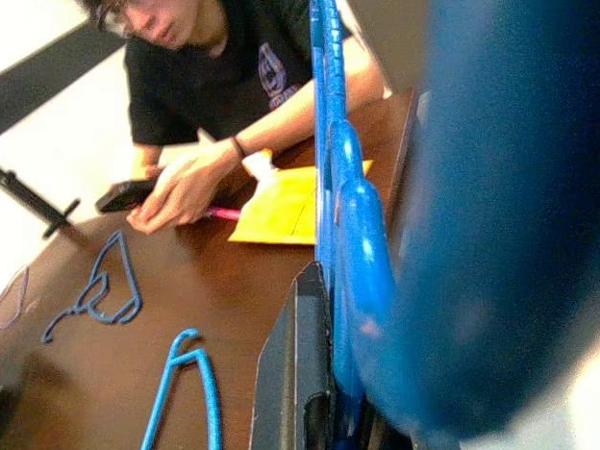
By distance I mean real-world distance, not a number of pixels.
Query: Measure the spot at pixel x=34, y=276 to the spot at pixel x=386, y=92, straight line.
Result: The straight-line distance between the spot at pixel x=34, y=276 and the spot at pixel x=386, y=92 is 90.3 centimetres.
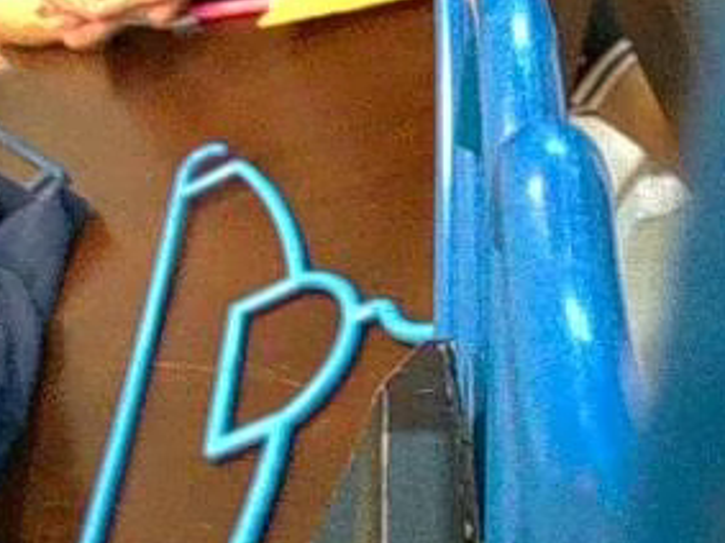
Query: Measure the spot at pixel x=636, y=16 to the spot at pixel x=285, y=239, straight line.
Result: The straight-line distance between the spot at pixel x=636, y=16 and the spot at pixel x=285, y=239 is 40.2 centimetres.
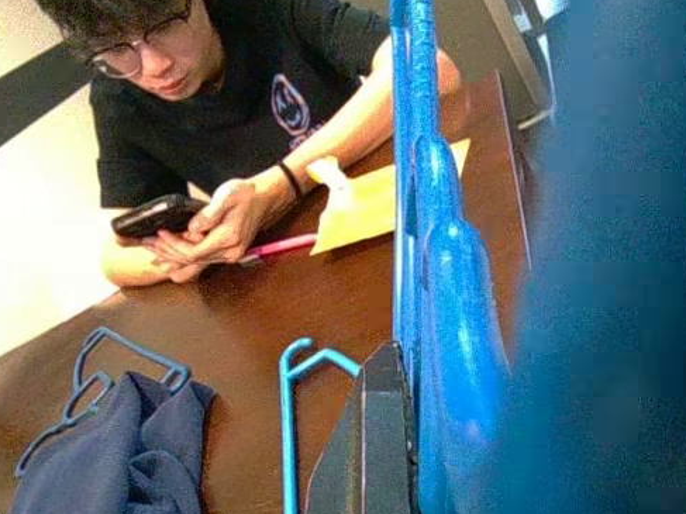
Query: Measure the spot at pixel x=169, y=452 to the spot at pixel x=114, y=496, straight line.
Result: The straight-line distance between the spot at pixel x=169, y=452 and the spot at pixel x=114, y=496 is 5.5 centimetres.
